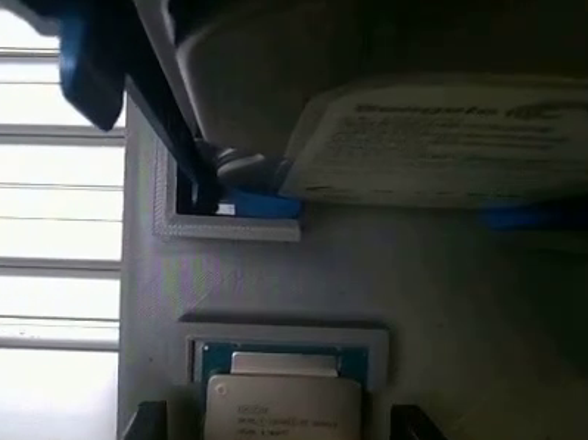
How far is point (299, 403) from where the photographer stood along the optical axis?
0.154 metres

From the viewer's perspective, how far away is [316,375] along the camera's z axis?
0.156 meters

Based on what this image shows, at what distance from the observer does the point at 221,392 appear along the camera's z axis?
15.3cm

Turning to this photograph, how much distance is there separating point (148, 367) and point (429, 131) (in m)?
0.122

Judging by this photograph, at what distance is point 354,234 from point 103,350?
0.083 m

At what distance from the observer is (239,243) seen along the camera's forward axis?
164 millimetres

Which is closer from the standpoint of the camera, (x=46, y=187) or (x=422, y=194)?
(x=422, y=194)

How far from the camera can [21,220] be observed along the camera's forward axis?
170 millimetres

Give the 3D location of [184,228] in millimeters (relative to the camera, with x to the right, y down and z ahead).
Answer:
(-24, 2, 128)

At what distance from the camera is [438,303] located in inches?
6.66

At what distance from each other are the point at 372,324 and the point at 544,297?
1.95 inches

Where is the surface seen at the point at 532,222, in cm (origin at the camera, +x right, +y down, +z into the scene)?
(6.2, 0.1, 15.9)

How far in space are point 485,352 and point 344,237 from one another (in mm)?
52

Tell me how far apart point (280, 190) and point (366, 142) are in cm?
6.0

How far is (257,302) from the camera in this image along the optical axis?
164mm

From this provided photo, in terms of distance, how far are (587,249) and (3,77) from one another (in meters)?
0.170

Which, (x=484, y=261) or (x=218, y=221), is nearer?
(x=218, y=221)

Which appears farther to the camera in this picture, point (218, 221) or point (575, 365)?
point (575, 365)

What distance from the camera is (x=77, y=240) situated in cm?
17.0

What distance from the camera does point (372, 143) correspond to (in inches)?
2.90

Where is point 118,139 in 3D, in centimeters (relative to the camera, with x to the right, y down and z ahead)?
(-5.3, -2.4, 17.1)
